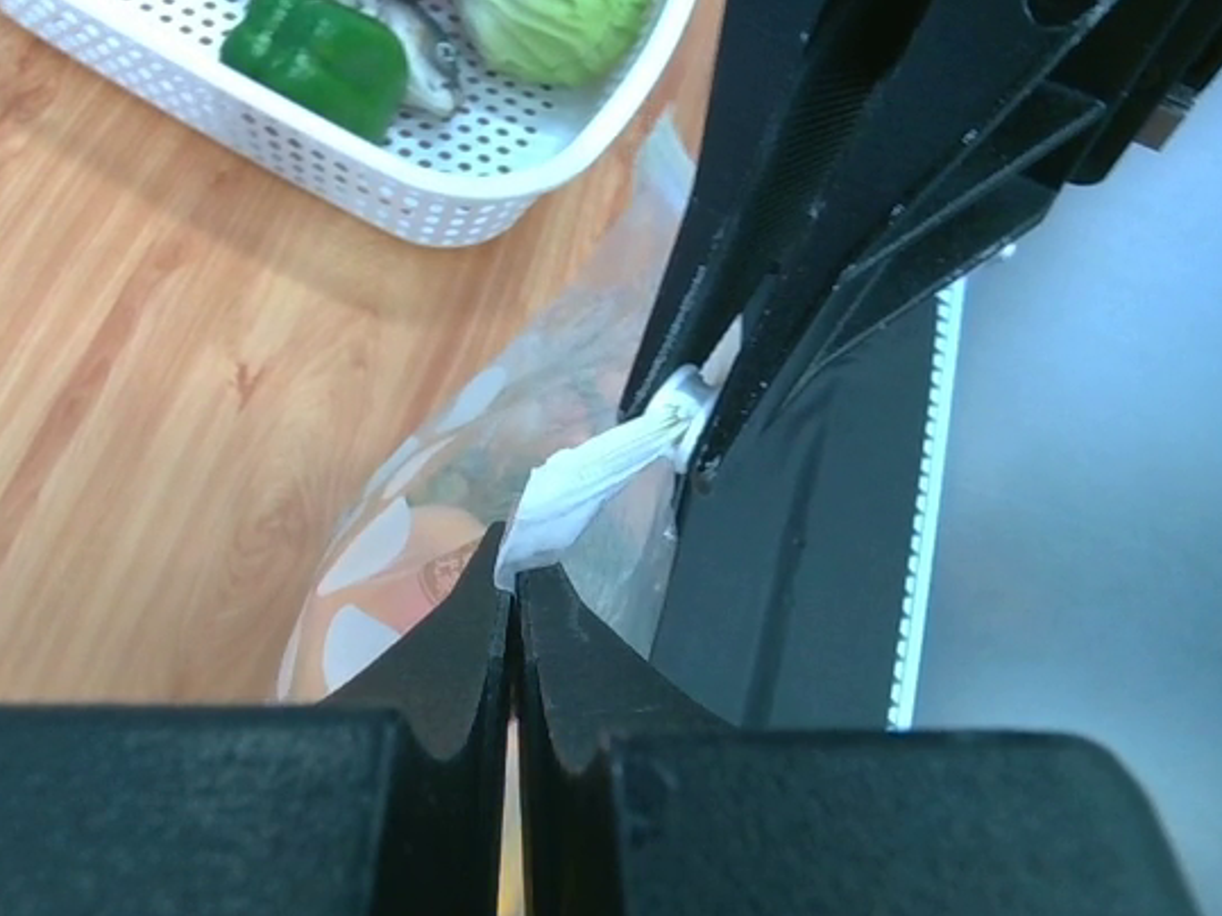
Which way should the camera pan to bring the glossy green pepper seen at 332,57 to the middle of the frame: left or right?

left

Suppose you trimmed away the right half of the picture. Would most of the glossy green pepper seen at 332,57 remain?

yes

